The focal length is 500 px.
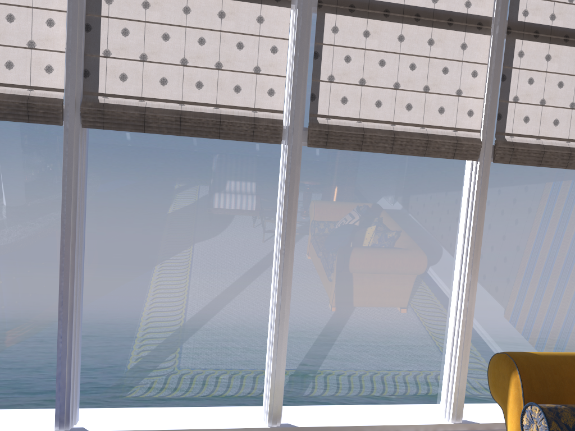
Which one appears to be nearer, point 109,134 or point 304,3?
point 304,3

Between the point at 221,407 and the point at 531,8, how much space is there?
6.10 metres

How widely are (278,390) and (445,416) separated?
146 centimetres

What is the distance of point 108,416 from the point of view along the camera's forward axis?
18.1 ft

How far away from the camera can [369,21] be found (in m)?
3.61

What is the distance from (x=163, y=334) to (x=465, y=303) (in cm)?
2164

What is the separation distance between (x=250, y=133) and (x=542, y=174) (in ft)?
89.1

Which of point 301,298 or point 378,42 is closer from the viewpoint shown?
point 378,42

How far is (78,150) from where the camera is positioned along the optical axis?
334cm

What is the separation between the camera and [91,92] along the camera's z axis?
3.33 meters

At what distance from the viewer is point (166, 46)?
338 cm

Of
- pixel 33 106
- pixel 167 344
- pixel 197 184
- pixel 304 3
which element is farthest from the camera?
pixel 197 184

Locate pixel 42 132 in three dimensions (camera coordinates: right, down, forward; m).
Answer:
(-12.03, -4.18, 23.47)

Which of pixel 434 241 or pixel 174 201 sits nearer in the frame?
pixel 174 201

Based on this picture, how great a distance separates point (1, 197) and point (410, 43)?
23.1m

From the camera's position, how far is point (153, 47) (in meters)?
3.37

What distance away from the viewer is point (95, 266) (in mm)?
22864

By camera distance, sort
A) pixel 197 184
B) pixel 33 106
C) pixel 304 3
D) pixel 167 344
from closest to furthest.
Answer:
pixel 33 106, pixel 304 3, pixel 167 344, pixel 197 184

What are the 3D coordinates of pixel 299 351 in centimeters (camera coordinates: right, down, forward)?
(7, 663, 2525)

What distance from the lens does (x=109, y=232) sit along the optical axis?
76.7 feet

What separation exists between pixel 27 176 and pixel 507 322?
81.1ft

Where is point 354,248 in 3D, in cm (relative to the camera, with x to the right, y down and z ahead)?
(298, 149, 2634)

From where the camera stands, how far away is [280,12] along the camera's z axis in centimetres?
349
